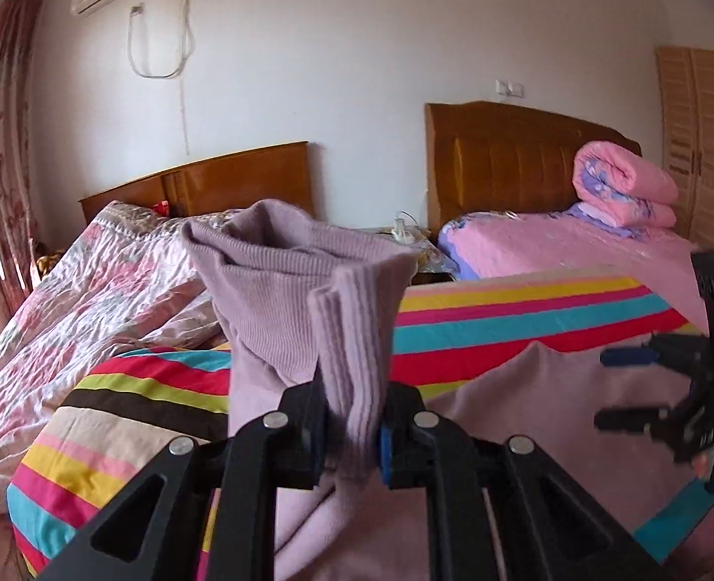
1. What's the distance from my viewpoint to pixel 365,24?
44.4 inches.
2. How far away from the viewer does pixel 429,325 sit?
19.0 inches.
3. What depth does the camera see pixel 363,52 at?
47.4 inches.
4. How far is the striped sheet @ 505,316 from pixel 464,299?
3.4 inches.
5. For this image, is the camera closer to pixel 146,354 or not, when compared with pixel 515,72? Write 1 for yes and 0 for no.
1
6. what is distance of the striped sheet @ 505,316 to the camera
18.9 inches.
